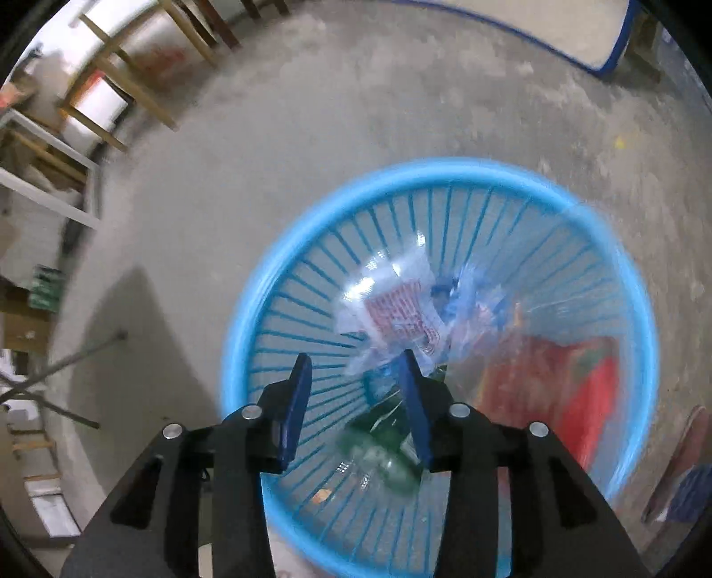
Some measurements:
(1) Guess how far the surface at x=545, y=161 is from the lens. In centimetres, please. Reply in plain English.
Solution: The distance from the camera to the surface at x=545, y=161 is 30 centimetres.
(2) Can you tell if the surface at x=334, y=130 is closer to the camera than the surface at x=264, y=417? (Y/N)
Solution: N
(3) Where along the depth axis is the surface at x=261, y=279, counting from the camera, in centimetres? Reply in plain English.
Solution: The surface at x=261, y=279 has a depth from the camera of 12 centimetres.
